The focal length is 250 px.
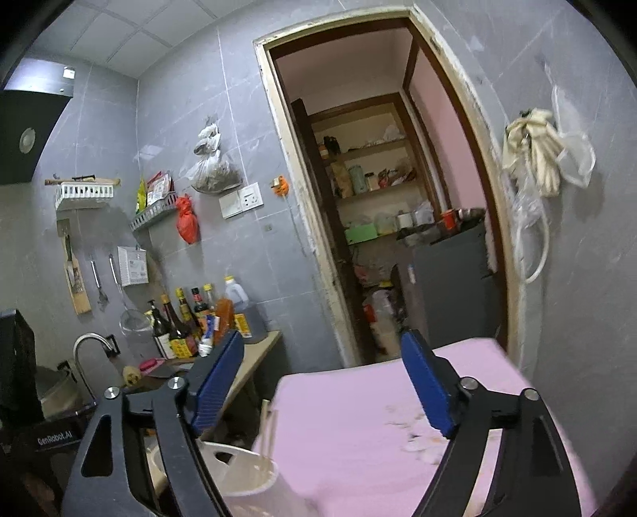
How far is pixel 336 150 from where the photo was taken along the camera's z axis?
1.941 metres

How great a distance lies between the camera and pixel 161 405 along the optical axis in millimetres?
65

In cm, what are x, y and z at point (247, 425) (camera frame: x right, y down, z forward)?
(-30.4, 66.2, 84.3)

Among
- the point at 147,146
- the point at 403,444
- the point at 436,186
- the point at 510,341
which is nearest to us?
the point at 403,444

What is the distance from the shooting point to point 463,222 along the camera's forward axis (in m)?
1.169

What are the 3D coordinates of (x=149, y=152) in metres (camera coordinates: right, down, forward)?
(-0.834, -0.569, 0.879)

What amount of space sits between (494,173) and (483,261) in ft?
1.784

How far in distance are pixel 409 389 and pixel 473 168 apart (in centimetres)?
124.7

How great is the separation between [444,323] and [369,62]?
2.023m

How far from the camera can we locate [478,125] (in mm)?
643

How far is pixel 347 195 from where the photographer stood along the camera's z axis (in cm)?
200.3

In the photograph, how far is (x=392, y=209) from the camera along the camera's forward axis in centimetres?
204.7

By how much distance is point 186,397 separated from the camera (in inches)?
2.92

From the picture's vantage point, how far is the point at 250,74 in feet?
2.421

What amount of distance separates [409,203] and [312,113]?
1170 millimetres

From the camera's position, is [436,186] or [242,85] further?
[436,186]

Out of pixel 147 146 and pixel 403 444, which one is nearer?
pixel 403 444
